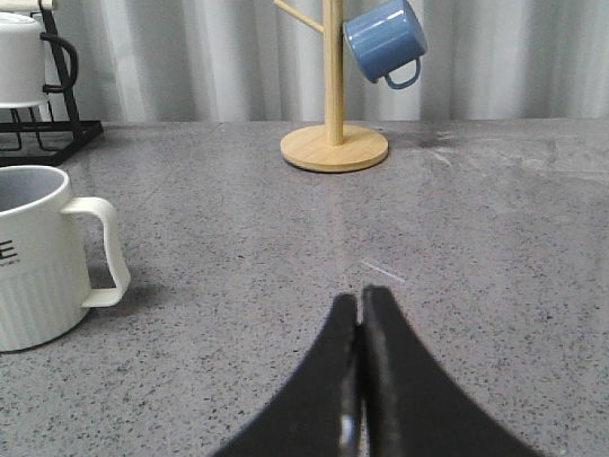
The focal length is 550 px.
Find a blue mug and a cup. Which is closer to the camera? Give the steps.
Blue mug: pixel (384, 40), depth ≈ 55.2 cm
Cup: pixel (40, 257), depth ≈ 33.4 cm
Compare the depths: 33.4 < 55.2
Closer to the camera: cup
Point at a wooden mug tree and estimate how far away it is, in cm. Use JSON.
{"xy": [334, 144], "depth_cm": 63.7}
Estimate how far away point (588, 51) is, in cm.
73.7
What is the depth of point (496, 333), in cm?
35.4
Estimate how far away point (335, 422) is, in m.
0.069
